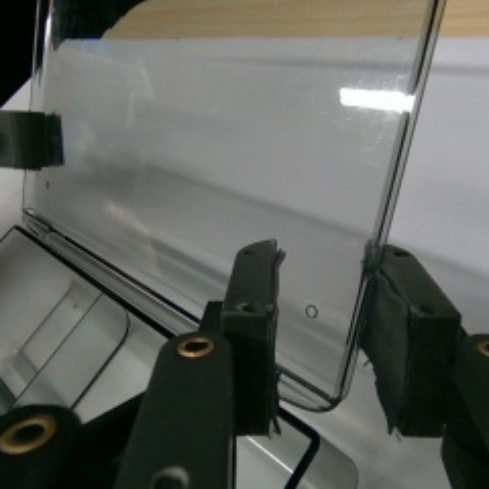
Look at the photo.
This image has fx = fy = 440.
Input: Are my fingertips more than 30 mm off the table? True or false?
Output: True
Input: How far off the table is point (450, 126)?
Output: 0 mm
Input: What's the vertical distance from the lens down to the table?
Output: 142 mm
